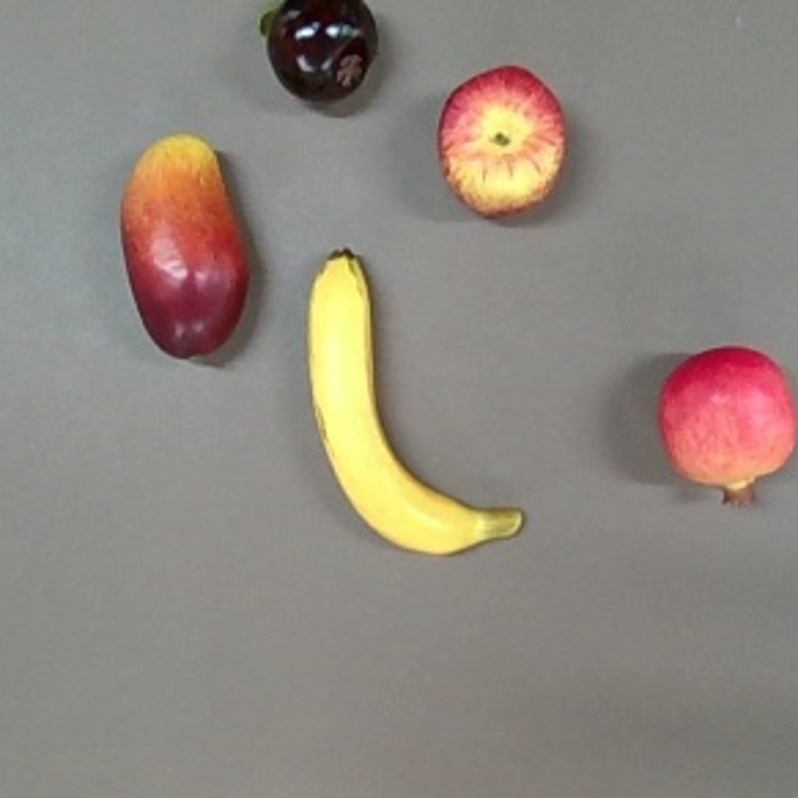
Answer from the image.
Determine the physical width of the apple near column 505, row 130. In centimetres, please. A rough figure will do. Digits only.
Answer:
7
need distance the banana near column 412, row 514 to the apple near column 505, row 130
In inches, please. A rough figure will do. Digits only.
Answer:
8
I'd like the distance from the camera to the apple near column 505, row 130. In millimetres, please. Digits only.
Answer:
555
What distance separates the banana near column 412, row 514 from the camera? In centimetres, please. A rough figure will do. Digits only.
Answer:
62
